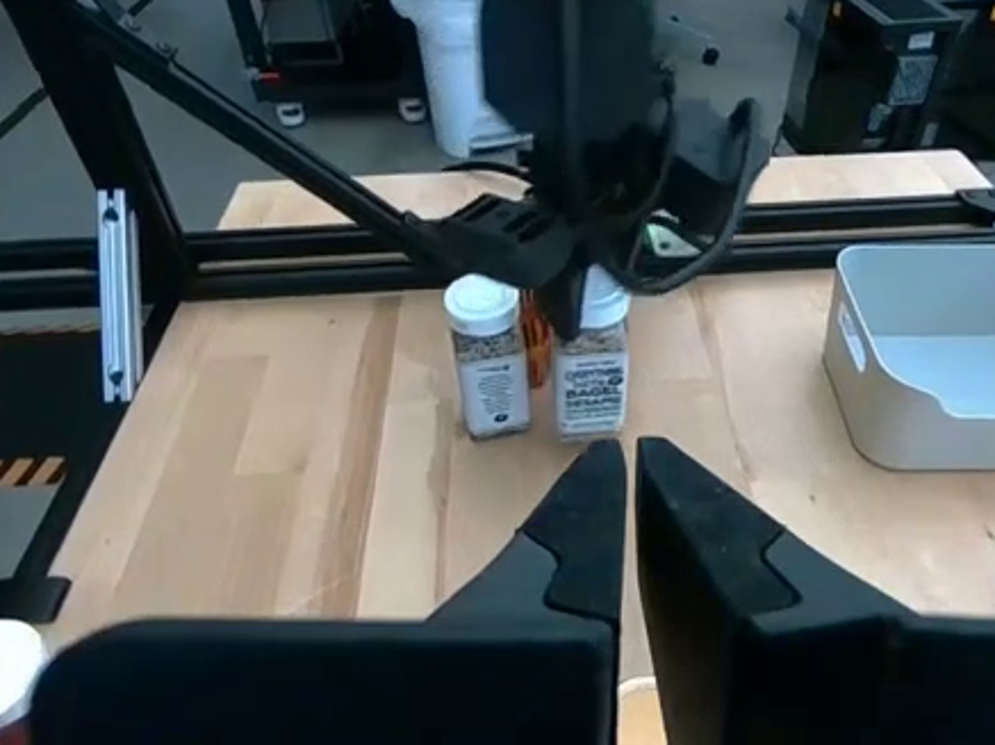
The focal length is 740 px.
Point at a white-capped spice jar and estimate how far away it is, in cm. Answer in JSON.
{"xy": [483, 301], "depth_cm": 43.1}
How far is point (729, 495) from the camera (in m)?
0.083
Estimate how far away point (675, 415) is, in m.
0.505
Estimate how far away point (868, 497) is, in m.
0.452
